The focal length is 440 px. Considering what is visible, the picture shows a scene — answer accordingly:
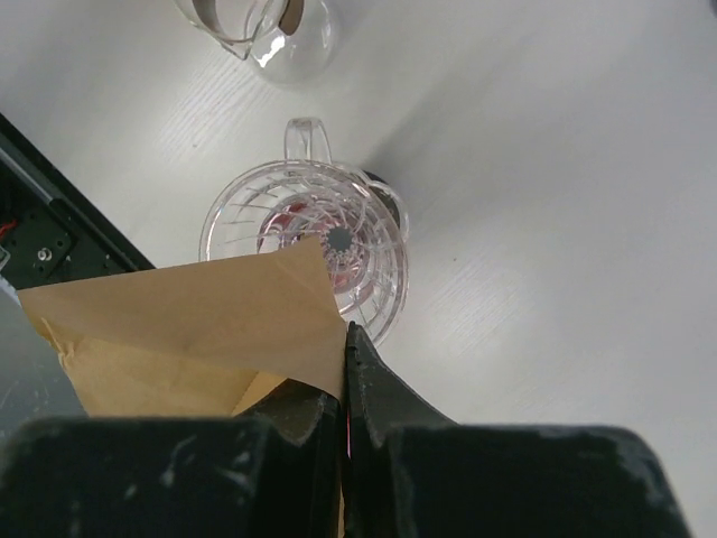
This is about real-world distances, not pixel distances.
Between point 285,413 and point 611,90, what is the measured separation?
0.401 m

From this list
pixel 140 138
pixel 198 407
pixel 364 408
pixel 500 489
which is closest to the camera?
pixel 500 489

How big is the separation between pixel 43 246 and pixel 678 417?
66.8 centimetres

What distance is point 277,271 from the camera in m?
0.135

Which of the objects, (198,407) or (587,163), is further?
(587,163)

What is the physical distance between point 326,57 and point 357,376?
36.3 cm

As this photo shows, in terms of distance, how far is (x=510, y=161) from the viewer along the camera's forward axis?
38.5 centimetres

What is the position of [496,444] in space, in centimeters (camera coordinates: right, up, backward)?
(1.0, -1.3, -3.2)

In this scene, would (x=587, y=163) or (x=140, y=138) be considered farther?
(x=140, y=138)

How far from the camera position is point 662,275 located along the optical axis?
1.266 ft

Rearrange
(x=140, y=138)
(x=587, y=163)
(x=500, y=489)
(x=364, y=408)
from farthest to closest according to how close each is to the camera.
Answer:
1. (x=140, y=138)
2. (x=587, y=163)
3. (x=364, y=408)
4. (x=500, y=489)

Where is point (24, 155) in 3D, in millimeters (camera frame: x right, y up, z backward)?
(-355, 125, -460)

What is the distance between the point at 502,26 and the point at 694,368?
351 millimetres

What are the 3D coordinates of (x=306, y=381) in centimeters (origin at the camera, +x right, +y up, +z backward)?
(-1.1, -2.3, -9.2)

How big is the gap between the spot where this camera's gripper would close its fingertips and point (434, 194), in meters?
0.278

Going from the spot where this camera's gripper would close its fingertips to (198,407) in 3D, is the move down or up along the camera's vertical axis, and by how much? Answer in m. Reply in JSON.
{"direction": "down", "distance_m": 0.019}

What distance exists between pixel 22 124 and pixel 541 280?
0.543m

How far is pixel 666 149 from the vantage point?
363mm

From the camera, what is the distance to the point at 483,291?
1.360 ft

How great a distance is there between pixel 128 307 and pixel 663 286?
1.407ft

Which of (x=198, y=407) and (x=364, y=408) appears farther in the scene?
(x=198, y=407)

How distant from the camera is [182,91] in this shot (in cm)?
41.5

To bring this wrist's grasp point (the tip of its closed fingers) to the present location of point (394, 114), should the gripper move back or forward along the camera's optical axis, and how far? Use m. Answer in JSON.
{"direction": "forward", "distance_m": 0.242}

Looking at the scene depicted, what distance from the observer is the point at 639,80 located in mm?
355

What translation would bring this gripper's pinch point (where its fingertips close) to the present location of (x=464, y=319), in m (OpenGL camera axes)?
(0.106, -0.025, -0.275)

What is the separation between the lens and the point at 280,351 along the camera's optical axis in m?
0.116

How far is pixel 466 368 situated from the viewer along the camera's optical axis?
43.4 centimetres
